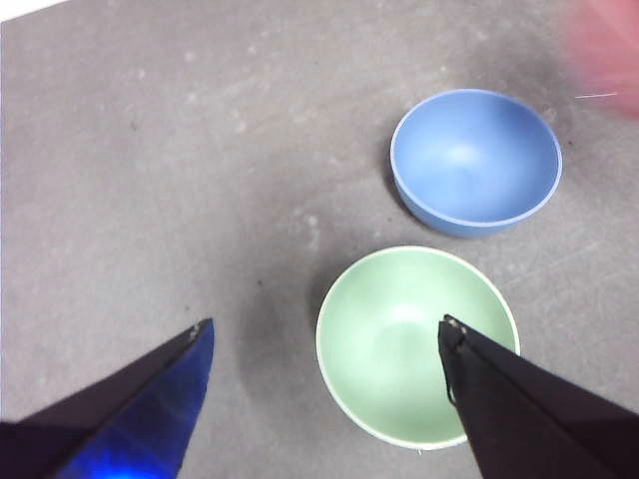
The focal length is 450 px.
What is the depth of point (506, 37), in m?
0.586
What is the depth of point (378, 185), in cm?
49.7
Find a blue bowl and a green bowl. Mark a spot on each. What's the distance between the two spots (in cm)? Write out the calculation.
Blue bowl: pixel (475, 159), depth ≈ 48.2 cm
Green bowl: pixel (382, 309), depth ≈ 41.2 cm
Gap in the image plane ≈ 18.4 cm
Depth gap = 48.2 - 41.2 = 7.0 cm
Straight-line distance = sqrt(gap in the image plane^2 + depth gap^2) = sqrt(18.4^2 + 7.0^2) = 19.7 cm
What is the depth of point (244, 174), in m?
0.519
